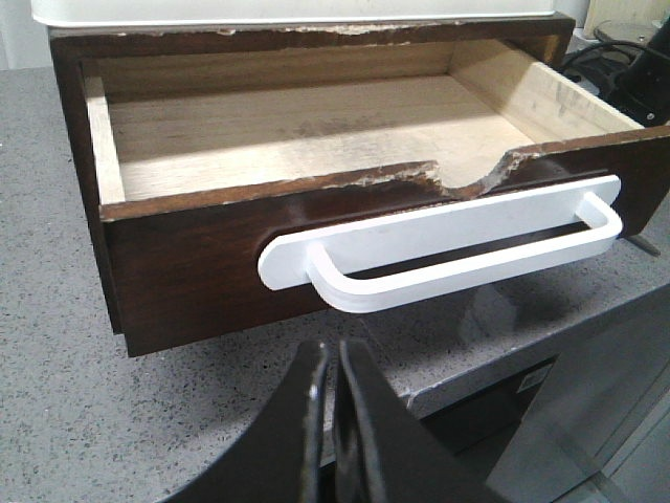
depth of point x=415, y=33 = 31.7 centimeters.
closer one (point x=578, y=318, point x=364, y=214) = Point x=364, y=214.
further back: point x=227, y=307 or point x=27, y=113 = Point x=27, y=113.
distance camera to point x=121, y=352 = 34.8 centimeters.
